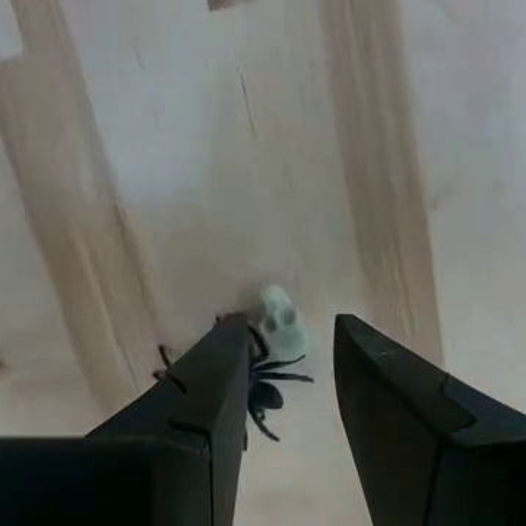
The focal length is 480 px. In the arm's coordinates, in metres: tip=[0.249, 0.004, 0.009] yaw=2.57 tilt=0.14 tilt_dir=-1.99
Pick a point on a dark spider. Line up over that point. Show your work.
Dark spider: pixel (266, 399)
Spot straight below the gripper: (297, 313)
Offset right in the picture ≈ -0.008 m
Offset up in the picture ≈ -0.025 m
Picture right, in the arm's axes = (cos(yaw), sin(yaw)) = (cos(2.57), sin(2.57)) = (-0.841, 0.541)
Picture up, in the arm's axes = (-sin(yaw), cos(yaw)) = (-0.541, -0.841)
Move = offset right · picture right + offset up · picture up = -0.008 · (-0.841, 0.541) + (-0.025) · (-0.541, -0.841) = (0.020, 0.017) m
Target = tip + move = (0.249, 0.004) + (0.020, 0.017) = (0.269, 0.021) m
Length of the move = √(0.020² + 0.017²) = 0.026 m
Lined up before the move (within 0.02 m)? 0.026 ≥ 0.02, so no
